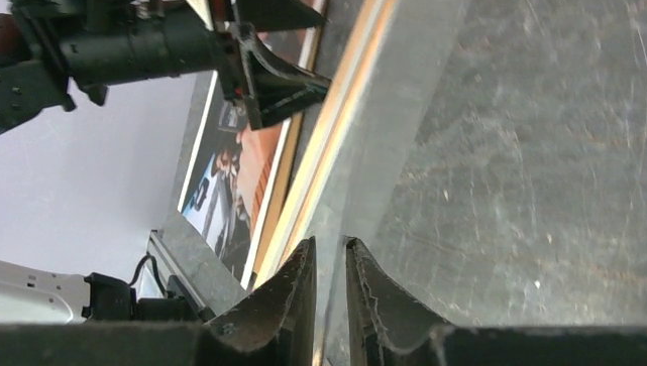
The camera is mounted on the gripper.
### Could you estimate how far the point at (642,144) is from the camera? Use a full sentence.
The distance between the lens and the point at (642,144) is 18.8 cm.

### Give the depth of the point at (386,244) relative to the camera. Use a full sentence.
The point at (386,244) is at a depth of 31.2 cm.

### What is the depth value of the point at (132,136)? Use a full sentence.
In this image, the depth of the point at (132,136) is roughly 83.6 cm.

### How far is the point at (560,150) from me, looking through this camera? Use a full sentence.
The point at (560,150) sits 21.8 cm from the camera.

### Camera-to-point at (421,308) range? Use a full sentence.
From the look of it, the point at (421,308) is 8.4 cm from the camera.

